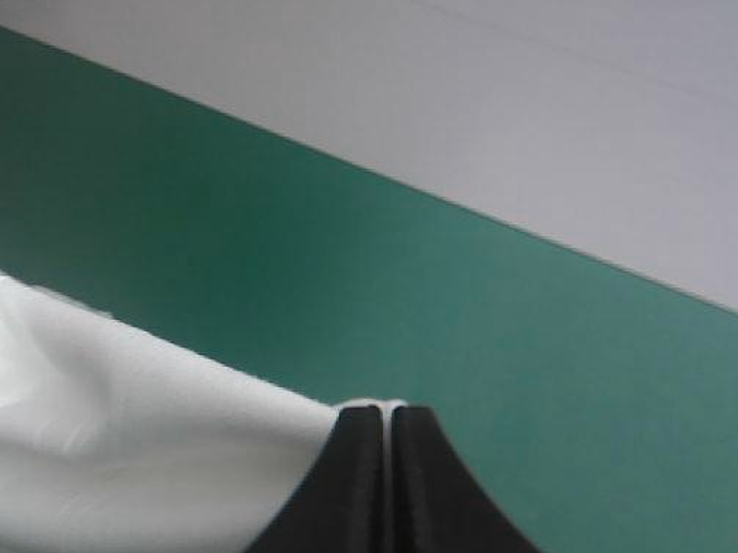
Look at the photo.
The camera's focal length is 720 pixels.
<question>Does the spot at pixel (391,198) or the spot at pixel (123,307) sit farther from the camera? Format: JSON</question>
<answer>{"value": "spot at pixel (391,198)"}</answer>
<question>Depth to the spot at pixel (308,330), please. [millimetres] Format: JSON</question>
<answer>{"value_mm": 585}</answer>
<question>depth of the spot at pixel (389,121)
[millimetres] Format: JSON</question>
<answer>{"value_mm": 792}</answer>
<question>Between the spot at pixel (123,307) and the spot at pixel (184,206), how far is it (millimetres)? Format: JSON</question>
<answer>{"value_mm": 120}</answer>
<question>Guess how far the spot at pixel (184,206) is from the lens. [millimetres] Format: JSON</question>
<answer>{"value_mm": 655}</answer>
<question>Could you check if the spot at pixel (360,216) is closer to the camera than 900 mm? Format: JSON</question>
<answer>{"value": true}</answer>
<question>Tell me how far into the scene the spot at pixel (439,351) sits, measured from the camera. [millimetres] Format: JSON</question>
<answer>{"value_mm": 587}</answer>
